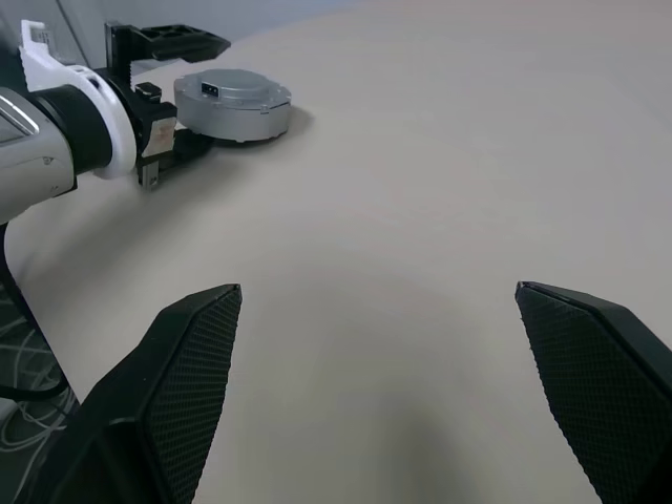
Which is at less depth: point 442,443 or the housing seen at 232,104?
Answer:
point 442,443
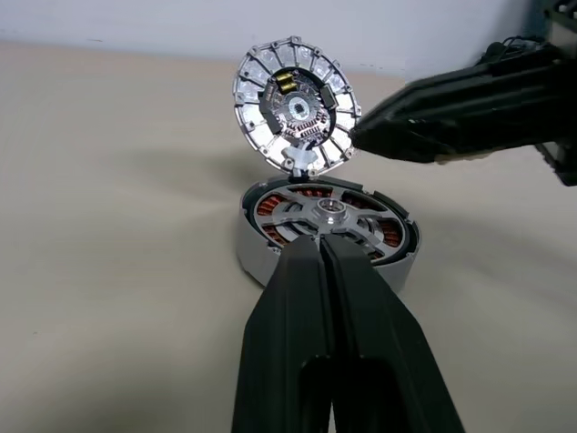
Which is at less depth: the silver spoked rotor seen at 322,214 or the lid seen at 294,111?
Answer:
silver spoked rotor
